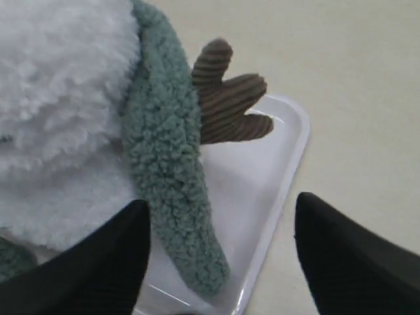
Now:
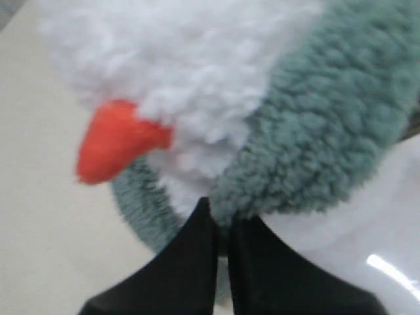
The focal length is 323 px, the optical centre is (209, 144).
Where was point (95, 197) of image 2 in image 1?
out of view
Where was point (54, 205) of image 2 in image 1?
out of view
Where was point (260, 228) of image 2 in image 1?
on the gripper
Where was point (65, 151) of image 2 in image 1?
out of view
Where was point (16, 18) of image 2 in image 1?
out of view
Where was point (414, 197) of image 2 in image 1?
[220, 206]
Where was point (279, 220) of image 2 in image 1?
hidden
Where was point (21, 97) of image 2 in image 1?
out of view
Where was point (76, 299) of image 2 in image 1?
out of view
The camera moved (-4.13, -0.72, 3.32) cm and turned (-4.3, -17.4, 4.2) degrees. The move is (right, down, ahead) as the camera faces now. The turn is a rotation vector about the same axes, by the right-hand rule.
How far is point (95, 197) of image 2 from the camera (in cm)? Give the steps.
Same point in image 1: out of view, so can't triangulate
Estimated depth ≈ 30.1 cm
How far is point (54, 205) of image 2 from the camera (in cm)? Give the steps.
Same point in image 1: out of view, so can't triangulate
Estimated depth ≈ 31.6 cm
